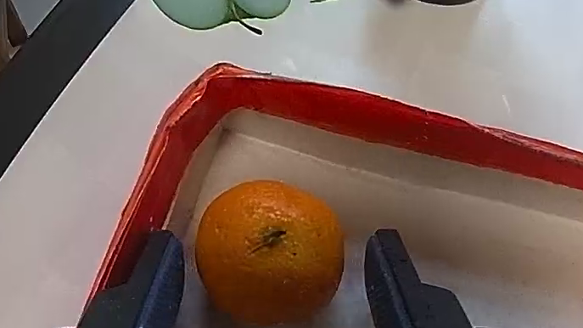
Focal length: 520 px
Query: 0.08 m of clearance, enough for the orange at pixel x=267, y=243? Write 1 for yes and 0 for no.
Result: 1
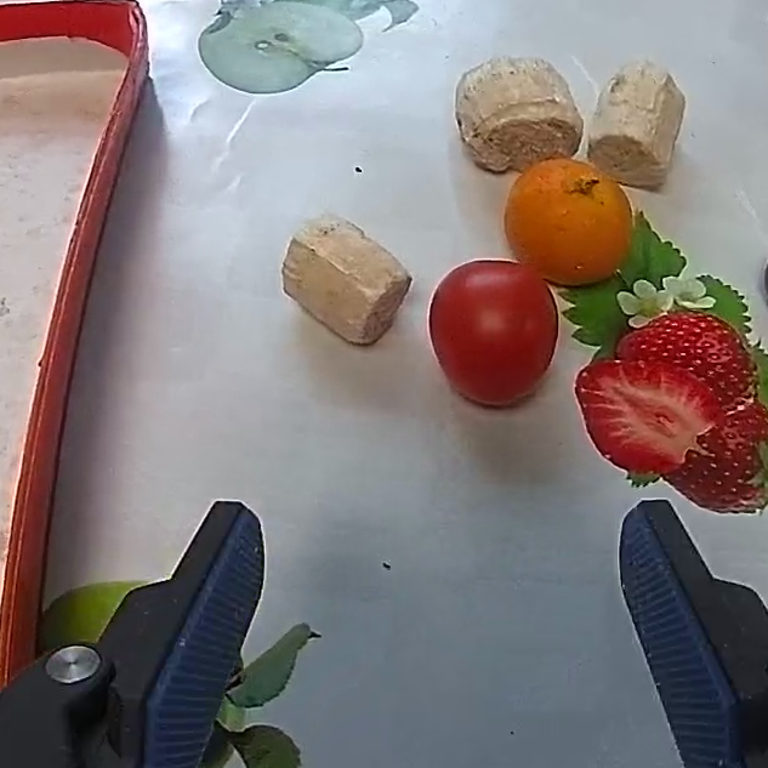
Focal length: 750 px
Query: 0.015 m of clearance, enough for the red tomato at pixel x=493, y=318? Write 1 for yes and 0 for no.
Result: 0
